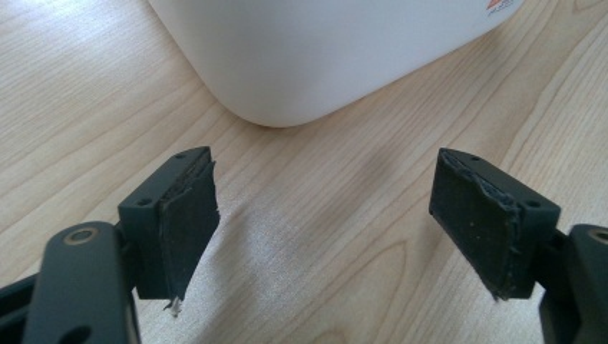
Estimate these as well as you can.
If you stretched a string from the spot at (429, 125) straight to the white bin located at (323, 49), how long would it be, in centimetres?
7.0 centimetres
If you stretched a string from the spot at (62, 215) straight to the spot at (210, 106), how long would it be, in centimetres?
7.3 centimetres
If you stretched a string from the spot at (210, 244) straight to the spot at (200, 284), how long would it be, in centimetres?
1.5 centimetres
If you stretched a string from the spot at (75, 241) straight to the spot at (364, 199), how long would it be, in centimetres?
9.5 centimetres
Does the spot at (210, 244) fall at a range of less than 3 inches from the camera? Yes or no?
no
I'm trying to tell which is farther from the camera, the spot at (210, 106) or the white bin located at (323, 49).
the spot at (210, 106)
